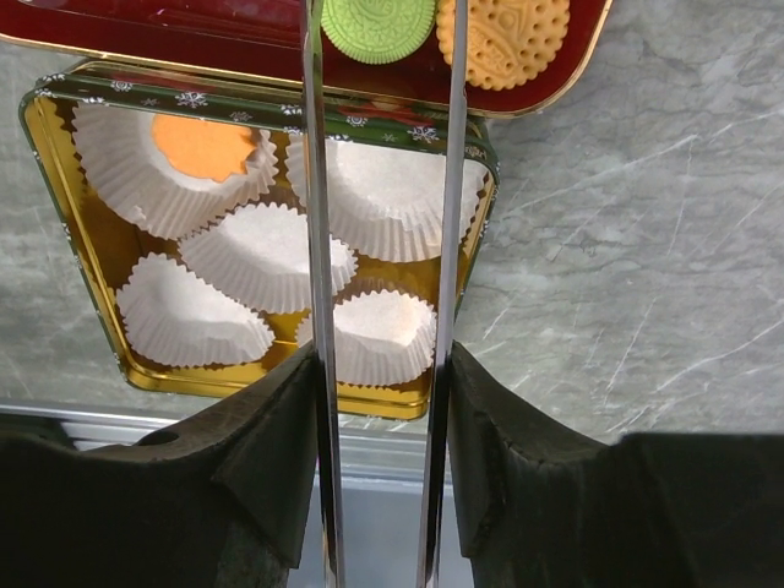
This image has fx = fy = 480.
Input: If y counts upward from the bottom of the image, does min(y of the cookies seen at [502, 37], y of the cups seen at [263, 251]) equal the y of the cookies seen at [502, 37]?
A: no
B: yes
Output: A
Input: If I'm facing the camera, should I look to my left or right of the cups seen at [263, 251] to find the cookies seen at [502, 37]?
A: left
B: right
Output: A
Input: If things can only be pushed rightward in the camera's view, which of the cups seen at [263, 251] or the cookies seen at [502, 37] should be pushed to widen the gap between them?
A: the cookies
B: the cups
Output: A
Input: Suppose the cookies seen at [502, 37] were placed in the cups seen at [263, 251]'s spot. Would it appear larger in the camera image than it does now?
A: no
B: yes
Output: A
